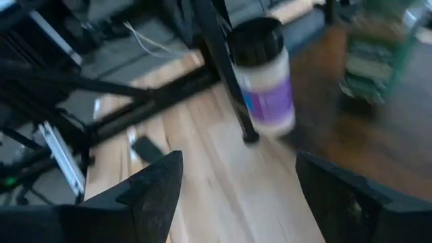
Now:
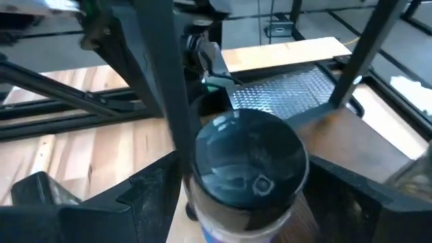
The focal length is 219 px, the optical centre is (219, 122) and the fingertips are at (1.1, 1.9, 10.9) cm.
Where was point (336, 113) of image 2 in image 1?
[333, 28]
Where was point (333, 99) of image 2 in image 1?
[327, 20]
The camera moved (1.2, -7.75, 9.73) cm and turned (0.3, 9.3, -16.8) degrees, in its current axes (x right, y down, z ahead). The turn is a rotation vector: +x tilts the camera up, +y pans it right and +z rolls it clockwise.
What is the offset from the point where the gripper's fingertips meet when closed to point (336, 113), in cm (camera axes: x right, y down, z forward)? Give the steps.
Same point in image 1: (333, 28)
Lens distortion: small
Corrected for the turn = (333, 28) rotated by (-0.3, -9.3, 16.8) degrees = (311, 65)
Shift in y = 65 - 113 = -48 px
Pixels from centre = 65 - 122 = -57 px
Depth = (focal length · move down - pixels from centre · move ahead) / shift = (219 · (-7.75) - (-57) · 9.73) / (-48) = (-1697.25 - (-554.61)) / (-48) = -1142.64 / (-48) = 23.8 cm
Right of the camera = (x - centre x) · depth / focal length = (336 - 219) · 23.8 / 219 = 12.7 cm
Down from the camera = (y - centre y) · depth / focal length = (113 - 122) · 23.8 / 219 = -1.0 cm
Offset = (right, down, depth) - fingertips = (12.7, -1.0, 23.8) - (1.1, 1.9, 10.9) = (11.6, -2.9, 12.9) cm
Would the fingertips close on that exact spot? no
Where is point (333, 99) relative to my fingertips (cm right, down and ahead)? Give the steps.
Same point in image 1: (327, 20)
Lens distortion: small
Corrected for the turn = (327, 20) rotated by (-0.3, -9.3, 16.8) degrees = (308, 57)
Shift in y = 57 - 99 = -42 px
Pixels from centre = 57 - 122 = -65 px
Depth = (focal length · move down - pixels from centre · move ahead) / shift = (219 · (-7.75) - (-65) · 9.73) / (-42) = (-1697.25 - (-632.45)) / (-42) = -1064.8 / (-42) = 25.4 cm
Right of the camera = (x - centre x) · depth / focal length = (333 - 219) · 25.4 / 219 = 13.2 cm
Down from the camera = (y - centre y) · depth / focal length = (99 - 122) · 25.4 / 219 = -2.7 cm
Offset = (right, down, depth) - fingertips = (13.2, -2.7, 25.4) - (1.1, 1.9, 10.9) = (12.1, -4.6, 14.5) cm
Would the fingertips close on that exact spot? no
